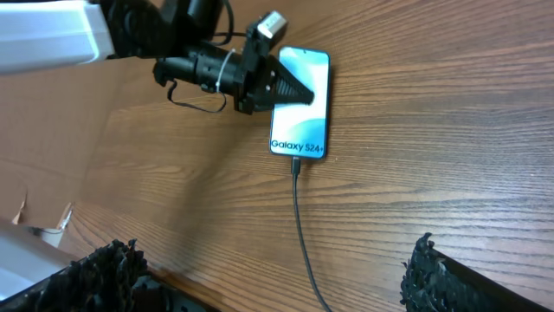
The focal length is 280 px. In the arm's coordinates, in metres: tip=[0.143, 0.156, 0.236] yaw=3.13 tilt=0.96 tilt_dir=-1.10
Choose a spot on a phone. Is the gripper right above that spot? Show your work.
Phone: pixel (299, 120)
Going straight down, the gripper lands at: (407, 265)
Offset right in the image ≈ -0.101 m
Offset up in the image ≈ 0.182 m
Image right, in the arm's axes = (cos(yaw), sin(yaw)) = (cos(3.13), sin(3.13)) = (-1.000, 0.012)
Image up, in the arm's axes = (-sin(yaw), cos(yaw)) = (-0.012, -1.000)
Move = offset right × image right + offset up × image up = -0.101 × (-1.000, 0.012) + 0.182 × (-0.012, -1.000) = (0.099, -0.183) m
New position = tip + move = (0.143, 0.156) + (0.099, -0.183) = (0.242, -0.027) m
Length of the move = √(0.099² + (-0.183)²) = 0.208 m
Lined up (within 0.02 m)? 0.208 ≥ 0.02, so no
